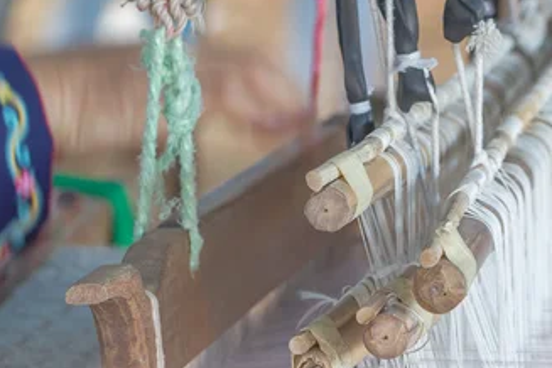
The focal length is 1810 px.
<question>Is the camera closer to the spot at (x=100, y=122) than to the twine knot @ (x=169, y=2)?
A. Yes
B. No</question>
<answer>B</answer>
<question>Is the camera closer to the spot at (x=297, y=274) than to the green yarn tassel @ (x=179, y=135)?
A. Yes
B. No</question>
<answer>B</answer>
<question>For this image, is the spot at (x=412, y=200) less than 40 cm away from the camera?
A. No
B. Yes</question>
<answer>A</answer>
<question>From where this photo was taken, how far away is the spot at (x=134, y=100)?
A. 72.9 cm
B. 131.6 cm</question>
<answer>B</answer>
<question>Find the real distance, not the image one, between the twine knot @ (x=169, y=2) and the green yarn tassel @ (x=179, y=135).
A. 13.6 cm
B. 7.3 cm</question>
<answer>B</answer>
